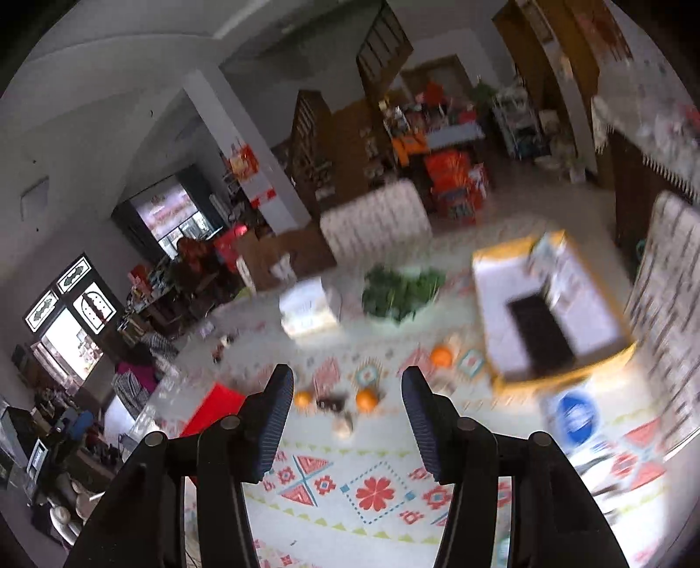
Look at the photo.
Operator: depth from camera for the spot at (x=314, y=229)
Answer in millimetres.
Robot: Around 1091mm.
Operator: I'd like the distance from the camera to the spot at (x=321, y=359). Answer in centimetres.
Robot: Around 55.8cm.
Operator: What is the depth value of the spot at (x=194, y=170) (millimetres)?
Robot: Around 5606mm.
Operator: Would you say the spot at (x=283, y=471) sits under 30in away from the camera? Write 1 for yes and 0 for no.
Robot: 1
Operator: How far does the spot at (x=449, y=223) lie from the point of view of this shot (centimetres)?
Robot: Around 220.5cm.
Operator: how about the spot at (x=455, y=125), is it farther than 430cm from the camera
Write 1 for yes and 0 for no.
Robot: 0
